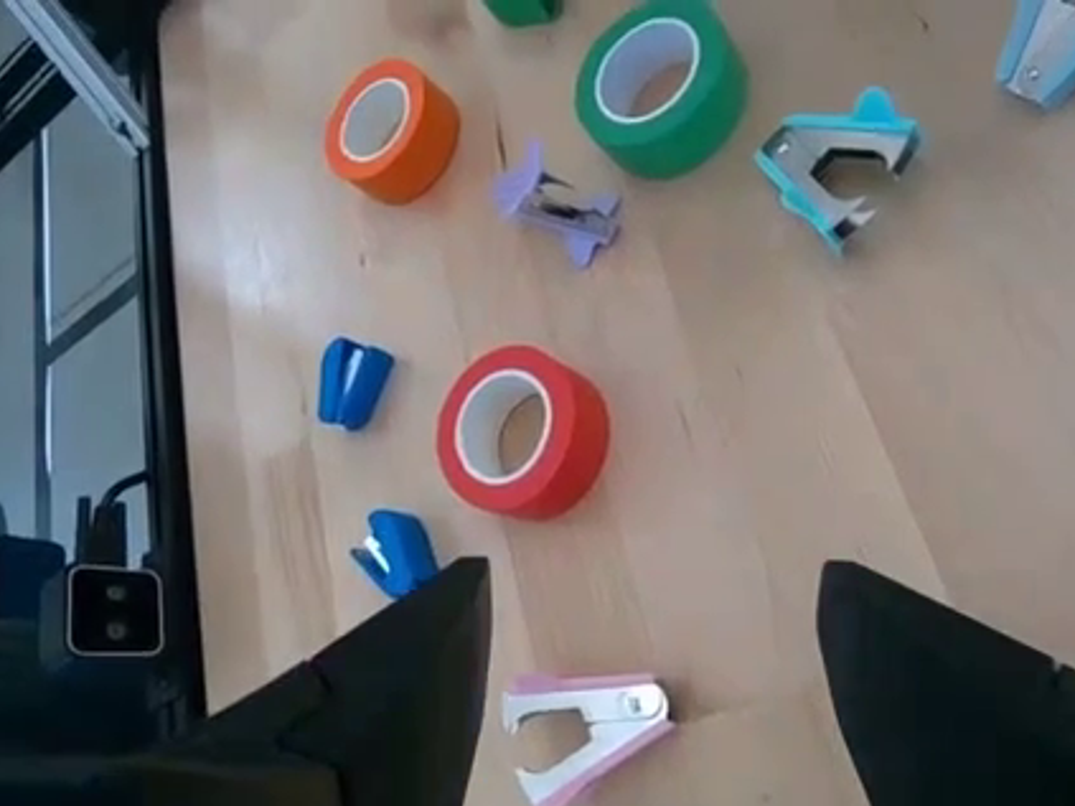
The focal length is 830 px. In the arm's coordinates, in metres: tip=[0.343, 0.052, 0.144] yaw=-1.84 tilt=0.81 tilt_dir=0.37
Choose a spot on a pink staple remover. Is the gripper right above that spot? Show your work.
Pink staple remover: pixel (621, 703)
Spot straight below the gripper: (915, 640)
Offset right in the picture ≈ -0.089 m
Offset up in the picture ≈ -0.018 m
Picture right, in the arm's axes = (cos(yaw), sin(yaw)) = (cos(-1.84), sin(-1.84)) = (-0.266, -0.964)
Picture up, in the arm's axes = (-sin(yaw), cos(yaw)) = (0.964, -0.266)
Move = offset right × picture right + offset up × picture up = -0.089 × (-0.266, -0.964) + (-0.018) × (0.964, -0.266) = (0.006, 0.091) m
Goal = tip + move = (0.343, 0.052) + (0.006, 0.091) = (0.349, 0.143) m
Distance to move = √(0.006² + 0.091²) = 0.091 m
Lined up (within 0.02 m)? 0.091 ≥ 0.02, so no
